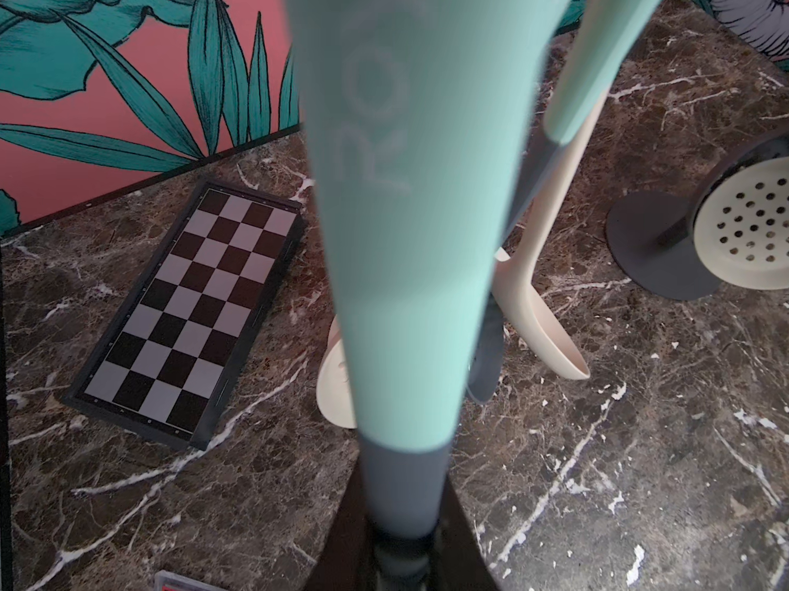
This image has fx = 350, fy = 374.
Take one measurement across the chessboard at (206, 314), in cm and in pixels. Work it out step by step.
True size ≈ 13.2 cm
Edge pixels: (136, 282), (254, 337)
Size in pixels = √((254 − 136)² + (337 − 282)²) = 130 px
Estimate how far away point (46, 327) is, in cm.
37.8
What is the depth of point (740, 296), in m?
0.402
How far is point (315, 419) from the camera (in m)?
0.343
